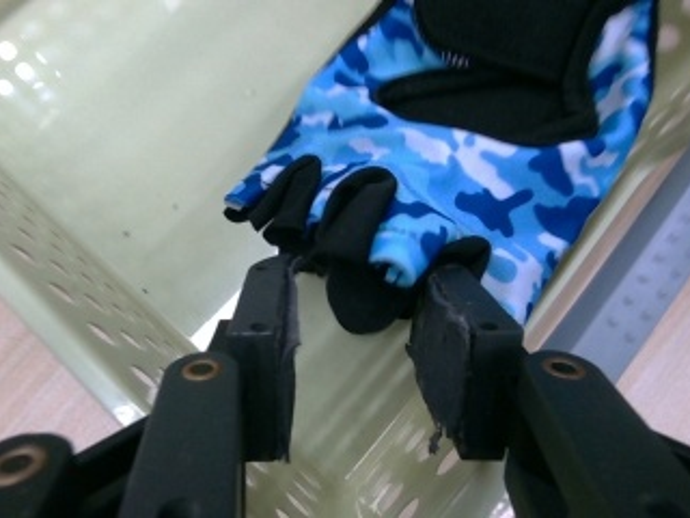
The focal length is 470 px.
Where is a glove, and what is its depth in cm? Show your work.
Pixel: (445, 156)
Edge pixels: (340, 48), (580, 224)
Span in the image = √((580 - 340)² + (224 - 48)²) = 298 px
True span ≈ 9.1 cm
Distance = focal length × true span / span in the image = 470 × 9.1 / 298 = 14.4 cm
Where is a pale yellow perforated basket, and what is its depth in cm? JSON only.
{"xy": [70, 119], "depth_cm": 20.9}
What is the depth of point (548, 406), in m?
0.060
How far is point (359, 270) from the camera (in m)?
0.101
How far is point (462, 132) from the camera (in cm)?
13.9
